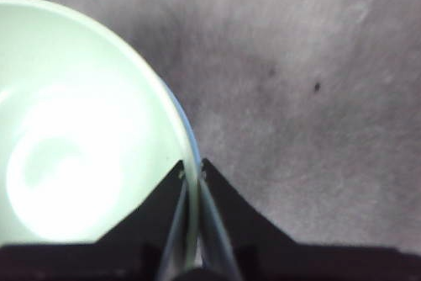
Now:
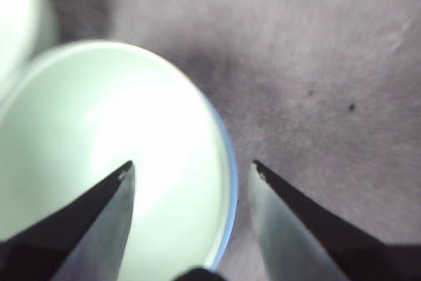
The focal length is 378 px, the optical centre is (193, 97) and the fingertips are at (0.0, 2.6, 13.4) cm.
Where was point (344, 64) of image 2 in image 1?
[307, 39]
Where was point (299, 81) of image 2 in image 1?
[258, 59]
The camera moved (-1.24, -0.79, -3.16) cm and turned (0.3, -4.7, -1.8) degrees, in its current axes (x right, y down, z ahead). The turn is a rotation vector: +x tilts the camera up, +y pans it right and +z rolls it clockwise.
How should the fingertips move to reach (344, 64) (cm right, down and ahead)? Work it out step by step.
Match in image 1: (307, 39)
Lens distortion: small
Without the rotation = (307, 39) rotated by (-0.3, 4.7, 1.8) degrees = (343, 44)
Shift in y = 44 − 64 = -20 px
Pixels from centre = 44 − 97 = -53 px
Depth = (focal length × move down − pixels from centre × move ahead) / shift = (378 × (-0.79) − (-53) × (-3.16)) / (-20) = (-298.62 − 167.48) / (-20) = -466.1 / (-20) = 23.3 cm
Right of the camera = (x − centre x) × depth / focal length = (344 − 193) × 23.3 / 378 = 9.3 cm
Down from the camera = (y − centre y) × depth / focal length = (64 − 97) × 23.3 / 378 = -2.0 cm
From the fingertips = (right, down, depth) − fingertips = (9.3, -2.0, 23.3) − (0.0, 2.6, 13.4) = (9.3, -4.6, 9.9) cm
If I closed now, would that point be between the fingertips? no
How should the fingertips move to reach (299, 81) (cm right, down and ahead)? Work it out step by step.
Match in image 1: (258, 59)
Lens distortion: small
Without the rotation = (258, 59) rotated by (-0.3, 4.7, 1.8) degrees = (292, 63)
Shift in y = 63 − 81 = -18 px
Pixels from centre = 63 − 97 = -34 px
Depth = (focal length × move down − pixels from centre × move ahead) / shift = (378 × (-0.79) − (-34) × (-3.16)) / (-18) = (-298.62 − 107.44) / (-18) = -406.06 / (-18) = 22.6 cm
Right of the camera = (x − centre x) × depth / focal length = (299 − 193) × 22.6 / 378 = 6.3 cm
Down from the camera = (y − centre y) × depth / focal length = (81 − 97) × 22.6 / 378 = -1.0 cm
From the fingertips = (right, down, depth) − fingertips = (6.3, -1.0, 22.6) − (0.0, 2.6, 13.4) = (6.3, -3.6, 9.2) cm
If I closed now, would that point be between the fingertips? no
